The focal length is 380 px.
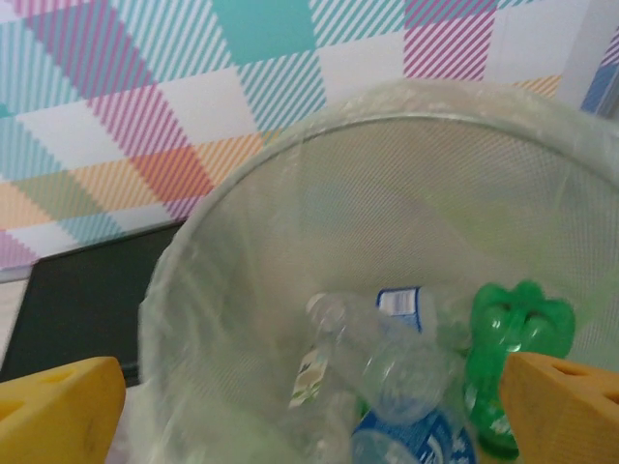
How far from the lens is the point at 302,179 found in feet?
0.92

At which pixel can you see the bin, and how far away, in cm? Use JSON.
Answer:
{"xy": [387, 192], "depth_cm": 30.9}

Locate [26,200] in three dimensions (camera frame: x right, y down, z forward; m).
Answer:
(-0.396, -0.047, 0.535)

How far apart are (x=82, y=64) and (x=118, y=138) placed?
0.10 meters

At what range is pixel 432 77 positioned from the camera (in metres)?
0.42

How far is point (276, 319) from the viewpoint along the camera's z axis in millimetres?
347

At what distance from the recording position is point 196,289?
0.746ft

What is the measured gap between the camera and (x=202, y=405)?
0.587 ft

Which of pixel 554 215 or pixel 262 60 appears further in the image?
pixel 262 60

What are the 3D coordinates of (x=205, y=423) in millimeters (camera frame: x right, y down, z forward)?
(-45, 86, 170)

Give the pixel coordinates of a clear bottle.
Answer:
(397, 358)

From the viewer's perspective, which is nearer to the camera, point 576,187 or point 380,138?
point 576,187

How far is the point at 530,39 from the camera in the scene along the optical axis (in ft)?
1.27

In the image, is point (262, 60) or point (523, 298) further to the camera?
point (262, 60)

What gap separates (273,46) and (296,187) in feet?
0.60

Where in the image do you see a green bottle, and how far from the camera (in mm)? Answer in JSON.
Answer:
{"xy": [503, 338], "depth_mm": 243}

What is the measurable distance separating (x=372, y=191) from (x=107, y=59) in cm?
29.9

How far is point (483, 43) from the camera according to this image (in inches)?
15.28

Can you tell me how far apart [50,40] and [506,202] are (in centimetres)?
43.0

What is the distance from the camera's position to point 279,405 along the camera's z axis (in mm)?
310
